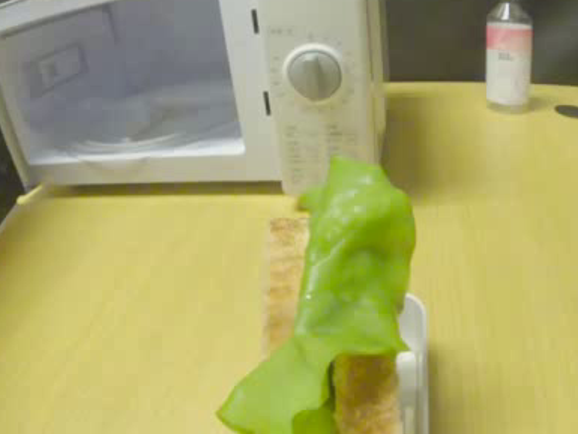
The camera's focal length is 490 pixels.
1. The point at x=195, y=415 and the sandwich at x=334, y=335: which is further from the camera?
The point at x=195, y=415, it's more distant.
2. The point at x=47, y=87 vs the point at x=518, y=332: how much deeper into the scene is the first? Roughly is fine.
About 187 millimeters further away.
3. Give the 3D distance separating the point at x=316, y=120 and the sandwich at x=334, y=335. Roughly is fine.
It comes to 285 millimeters.
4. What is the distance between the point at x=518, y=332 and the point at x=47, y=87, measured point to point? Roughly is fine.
It's about 499 millimeters.
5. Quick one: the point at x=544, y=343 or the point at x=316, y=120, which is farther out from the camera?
It would be the point at x=316, y=120.
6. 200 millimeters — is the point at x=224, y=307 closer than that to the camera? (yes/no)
No.
